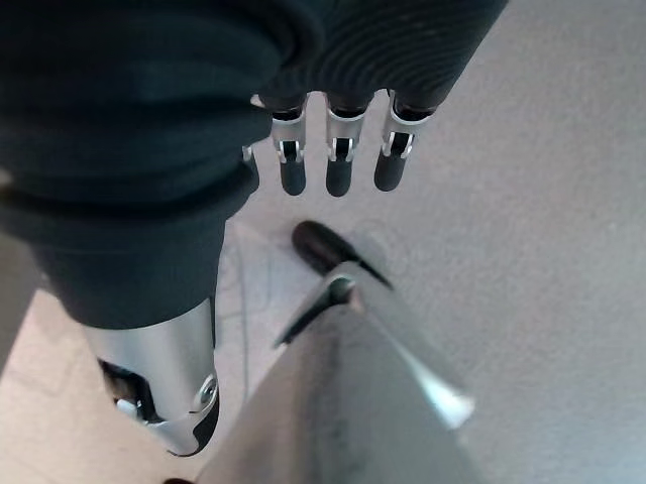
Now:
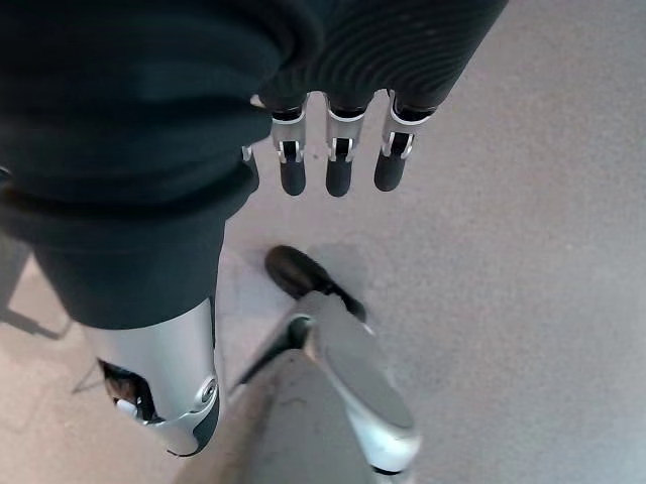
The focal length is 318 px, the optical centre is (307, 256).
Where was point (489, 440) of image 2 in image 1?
[516, 421]
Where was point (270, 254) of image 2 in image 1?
[296, 230]
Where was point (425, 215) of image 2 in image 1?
[458, 190]
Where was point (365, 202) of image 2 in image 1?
hidden
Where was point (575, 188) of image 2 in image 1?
[622, 163]
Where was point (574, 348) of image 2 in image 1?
[612, 332]
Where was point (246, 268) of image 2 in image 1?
[272, 243]
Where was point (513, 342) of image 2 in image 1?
[547, 324]
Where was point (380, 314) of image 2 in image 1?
[407, 292]
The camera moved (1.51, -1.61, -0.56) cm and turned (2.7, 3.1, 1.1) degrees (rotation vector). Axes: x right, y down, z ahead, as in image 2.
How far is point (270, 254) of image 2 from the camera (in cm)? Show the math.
Same point in image 1: (296, 230)
Lens distortion: small
Without the rotation = (296, 230) rotated by (-2.7, -3.1, -1.1) degrees = (278, 245)
Parallax in y = 245 − 254 = -9 px, too small to triangulate
Depth by eye ≈ 54.2 cm
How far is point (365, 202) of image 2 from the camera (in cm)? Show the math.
Same point in image 1: hidden, so can't triangulate
Depth by eye ≈ 55.1 cm
